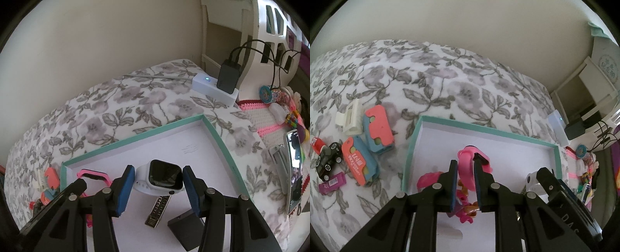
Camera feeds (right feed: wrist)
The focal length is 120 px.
which nearer the pink toy at 465,211 vs the floral blanket at 445,77 ... pink toy
the surface at 464,113 vs the box at 411,143 closest ... box at 411,143
farthest of the surface at 499,202 and the surface at 456,203 ... surface at 456,203
the pink watch at 467,164 depth (cm) ... 12.3
the surface at 492,222 z distance from camera (cm) ... 14.0
the surface at 422,72 z distance from camera (cm) ... 21.0
viewer distance to the surface at 421,52 (cm) ... 25.0
viewer distance to the surface at 480,45 (cm) ... 32.2
